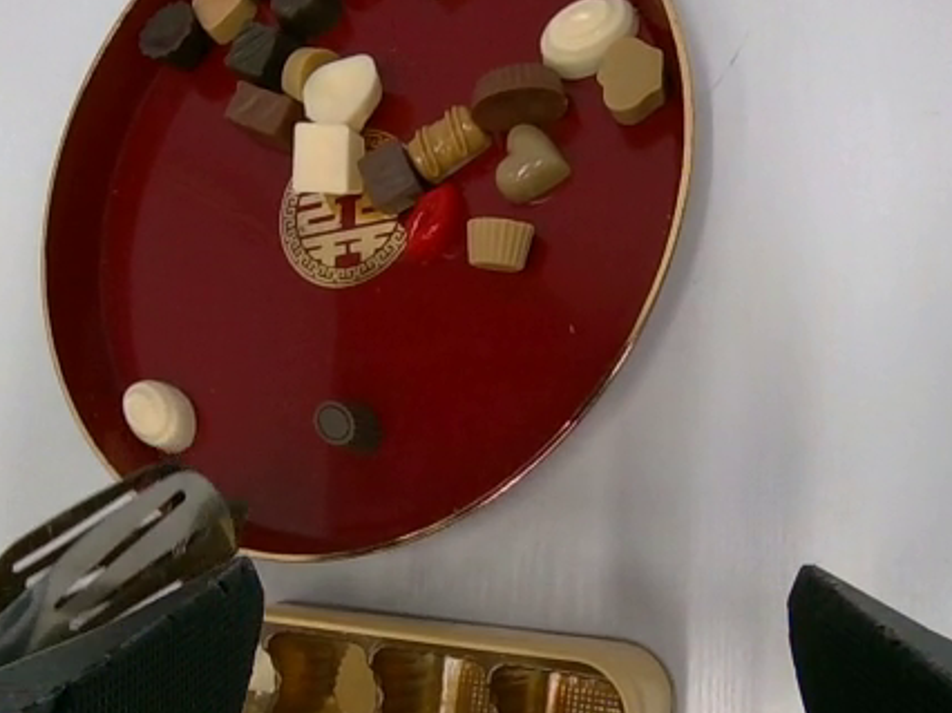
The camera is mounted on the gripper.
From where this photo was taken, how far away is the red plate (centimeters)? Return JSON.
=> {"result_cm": 40.3}
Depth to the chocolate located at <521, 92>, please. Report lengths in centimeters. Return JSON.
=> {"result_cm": 32.8}
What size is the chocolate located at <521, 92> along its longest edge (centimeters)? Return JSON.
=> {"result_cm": 3.5}
